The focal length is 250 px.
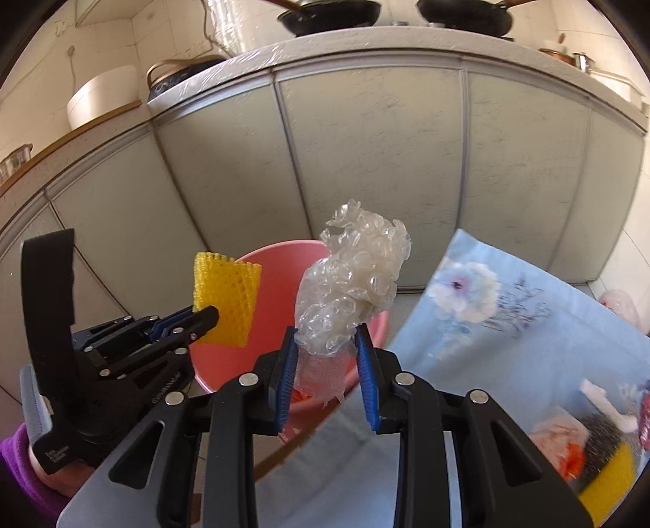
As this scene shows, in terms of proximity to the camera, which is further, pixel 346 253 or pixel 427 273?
pixel 427 273

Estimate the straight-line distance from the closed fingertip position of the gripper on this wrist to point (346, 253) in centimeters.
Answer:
4.5

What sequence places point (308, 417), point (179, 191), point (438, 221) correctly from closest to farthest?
point (308, 417)
point (438, 221)
point (179, 191)

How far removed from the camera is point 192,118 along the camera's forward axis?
48.5 centimetres

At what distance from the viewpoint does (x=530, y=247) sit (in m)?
0.572

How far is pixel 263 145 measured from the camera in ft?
1.730

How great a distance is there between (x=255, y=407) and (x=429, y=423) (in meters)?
0.051

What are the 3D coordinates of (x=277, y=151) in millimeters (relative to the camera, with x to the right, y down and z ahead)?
(-114, -274, 535)

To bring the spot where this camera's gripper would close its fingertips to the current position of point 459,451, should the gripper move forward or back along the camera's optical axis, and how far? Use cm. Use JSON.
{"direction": "back", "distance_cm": 7.8}

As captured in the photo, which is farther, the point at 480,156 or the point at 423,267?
the point at 423,267

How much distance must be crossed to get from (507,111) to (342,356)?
590 millimetres

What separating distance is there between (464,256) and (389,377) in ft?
0.778

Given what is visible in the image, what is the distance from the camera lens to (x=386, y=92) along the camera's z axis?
0.403m

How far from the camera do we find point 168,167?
0.589m

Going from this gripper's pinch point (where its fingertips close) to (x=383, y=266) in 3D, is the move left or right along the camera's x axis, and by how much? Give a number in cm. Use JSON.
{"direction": "right", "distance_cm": 2.9}

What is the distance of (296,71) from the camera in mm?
396

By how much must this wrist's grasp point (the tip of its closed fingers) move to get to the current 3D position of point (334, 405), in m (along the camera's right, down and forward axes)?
(0.005, 0.070, 0.046)

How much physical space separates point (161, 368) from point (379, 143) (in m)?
0.541

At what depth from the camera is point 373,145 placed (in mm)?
493

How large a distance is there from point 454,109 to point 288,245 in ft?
1.445

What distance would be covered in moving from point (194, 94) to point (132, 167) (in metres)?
0.244

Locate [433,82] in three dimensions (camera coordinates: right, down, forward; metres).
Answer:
(0.214, -0.371, 0.365)

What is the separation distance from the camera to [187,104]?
0.456m

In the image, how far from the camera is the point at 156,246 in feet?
1.889

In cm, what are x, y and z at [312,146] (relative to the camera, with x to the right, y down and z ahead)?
(-3.0, -27.4, 51.6)

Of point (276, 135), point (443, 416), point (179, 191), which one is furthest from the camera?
point (179, 191)
